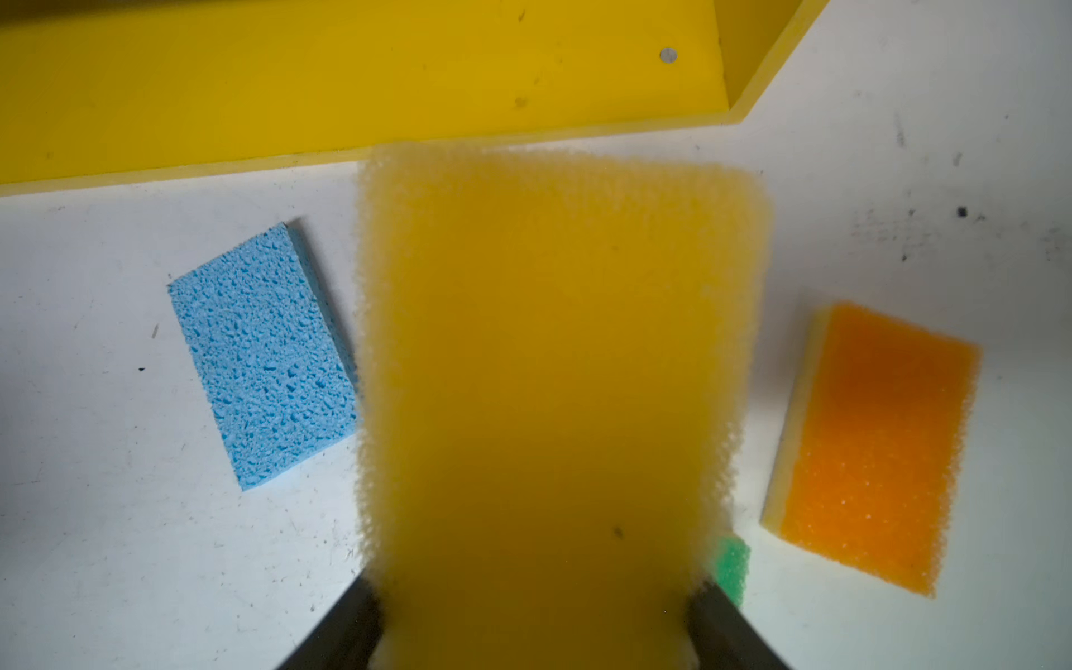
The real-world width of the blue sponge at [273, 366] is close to 78 mm.
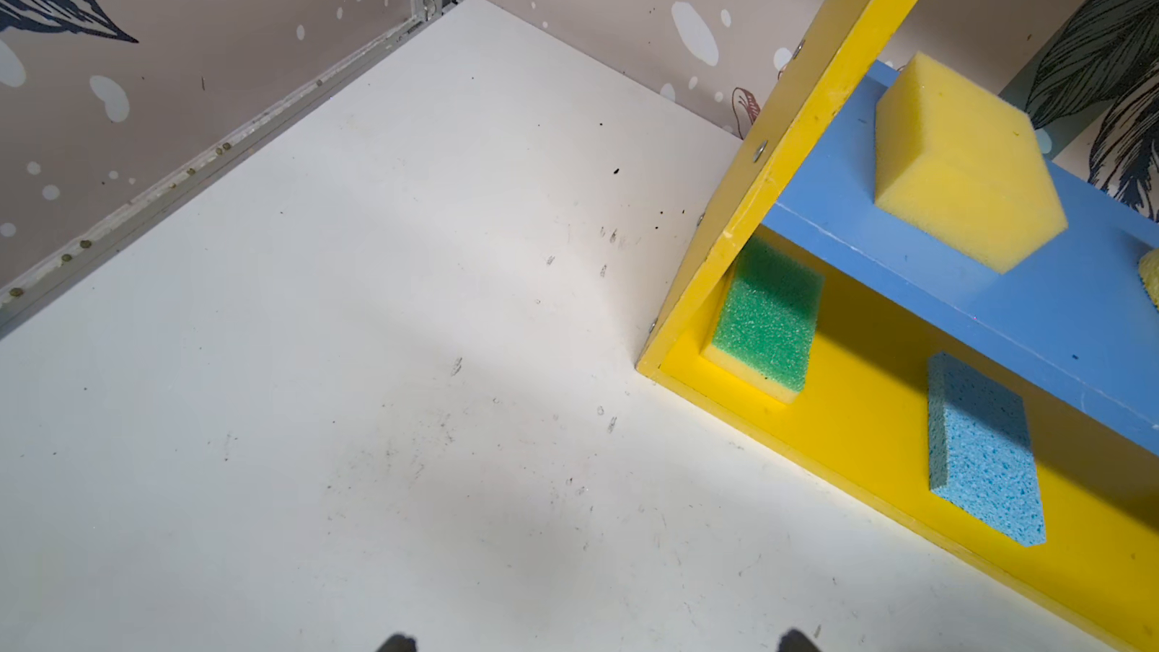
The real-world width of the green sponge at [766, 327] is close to 69 mm.
